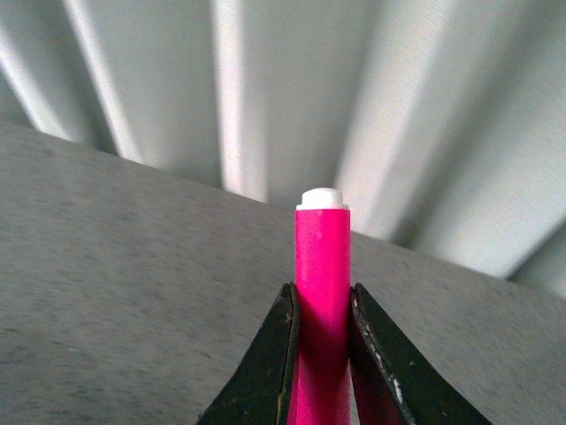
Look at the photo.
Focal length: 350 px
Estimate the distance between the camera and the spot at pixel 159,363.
26.8 centimeters
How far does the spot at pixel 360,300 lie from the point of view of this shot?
8.7 centimeters
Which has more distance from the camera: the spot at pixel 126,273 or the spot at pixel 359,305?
the spot at pixel 126,273
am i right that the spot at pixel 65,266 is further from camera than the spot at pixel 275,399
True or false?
true
